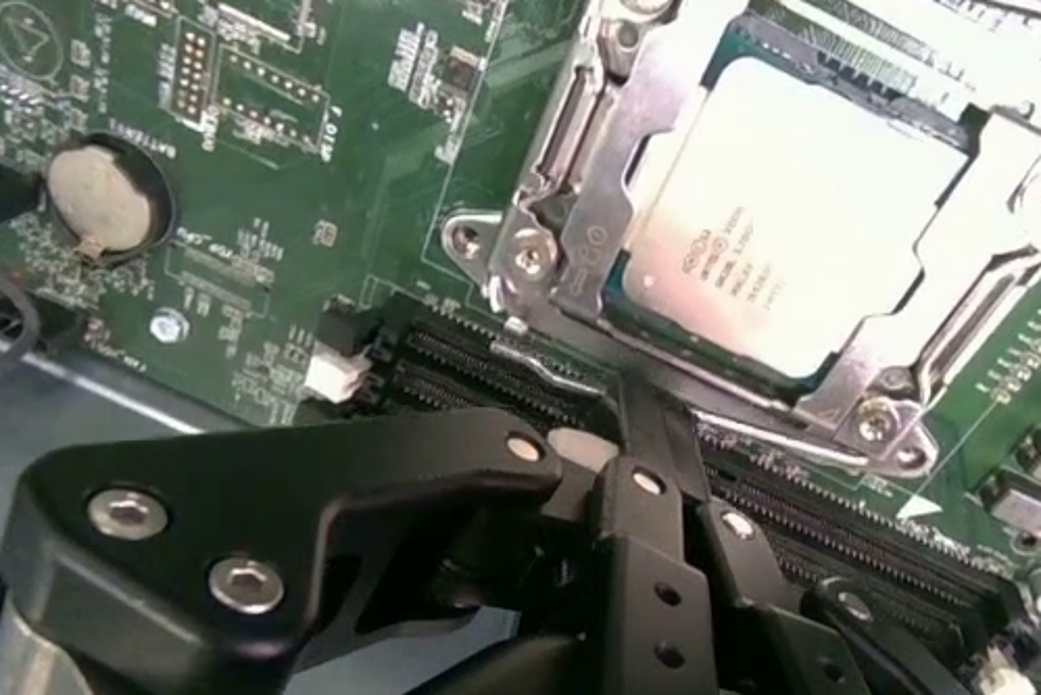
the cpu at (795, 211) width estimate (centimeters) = 4
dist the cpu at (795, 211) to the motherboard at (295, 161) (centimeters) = 9
